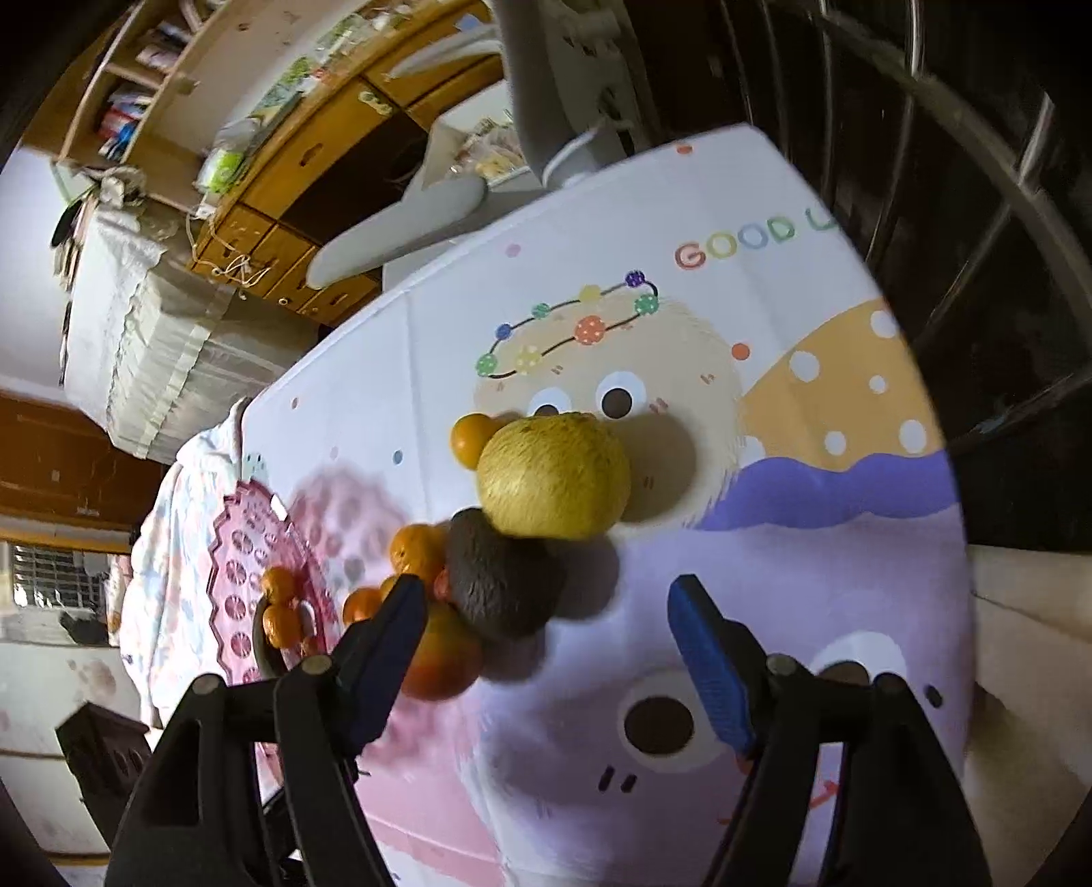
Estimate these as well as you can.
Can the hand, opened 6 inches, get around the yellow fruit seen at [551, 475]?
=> yes
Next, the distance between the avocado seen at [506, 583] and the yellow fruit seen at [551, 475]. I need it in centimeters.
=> 5.8 centimeters
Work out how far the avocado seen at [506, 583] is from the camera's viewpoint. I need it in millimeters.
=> 191 millimeters
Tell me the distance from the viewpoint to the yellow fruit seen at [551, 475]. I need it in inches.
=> 6.8 inches
